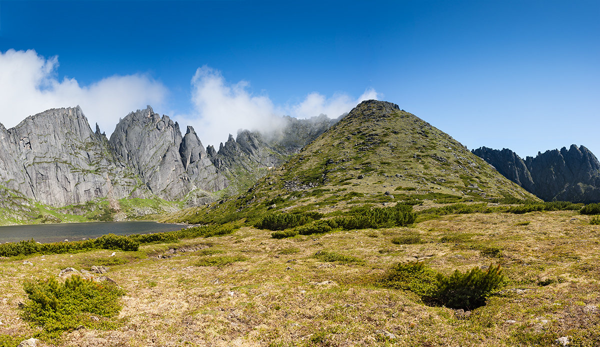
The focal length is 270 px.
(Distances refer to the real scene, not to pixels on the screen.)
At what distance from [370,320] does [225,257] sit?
16.5m

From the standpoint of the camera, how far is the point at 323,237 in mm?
33000

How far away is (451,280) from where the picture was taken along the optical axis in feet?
41.5

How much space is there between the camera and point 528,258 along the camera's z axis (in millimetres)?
16766

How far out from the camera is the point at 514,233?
80.0ft

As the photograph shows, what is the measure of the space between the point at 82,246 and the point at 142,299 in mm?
20535

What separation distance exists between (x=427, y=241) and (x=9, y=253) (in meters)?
38.0

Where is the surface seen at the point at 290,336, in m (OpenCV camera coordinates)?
(-0.35, 6.17, 10.09)

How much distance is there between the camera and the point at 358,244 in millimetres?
27062

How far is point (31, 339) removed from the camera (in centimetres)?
869

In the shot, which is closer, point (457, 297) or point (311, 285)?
point (457, 297)

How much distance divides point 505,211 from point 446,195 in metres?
23.9

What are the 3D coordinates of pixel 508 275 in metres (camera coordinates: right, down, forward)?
(11.19, 5.50, 14.29)

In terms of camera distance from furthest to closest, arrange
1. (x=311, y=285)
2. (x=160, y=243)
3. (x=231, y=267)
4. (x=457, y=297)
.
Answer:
(x=160, y=243) → (x=231, y=267) → (x=311, y=285) → (x=457, y=297)

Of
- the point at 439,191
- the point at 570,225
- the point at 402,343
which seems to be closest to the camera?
the point at 402,343

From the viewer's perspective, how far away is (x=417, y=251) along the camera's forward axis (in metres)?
22.3

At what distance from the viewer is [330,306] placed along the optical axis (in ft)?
40.8

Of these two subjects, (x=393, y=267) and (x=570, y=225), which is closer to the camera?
(x=393, y=267)

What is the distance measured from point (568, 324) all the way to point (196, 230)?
45218 mm

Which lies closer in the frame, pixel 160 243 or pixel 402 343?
pixel 402 343

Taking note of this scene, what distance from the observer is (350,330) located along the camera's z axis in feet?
33.6

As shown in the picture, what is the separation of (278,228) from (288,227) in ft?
7.35

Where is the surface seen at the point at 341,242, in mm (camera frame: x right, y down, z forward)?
(4446, 7491, 28719)
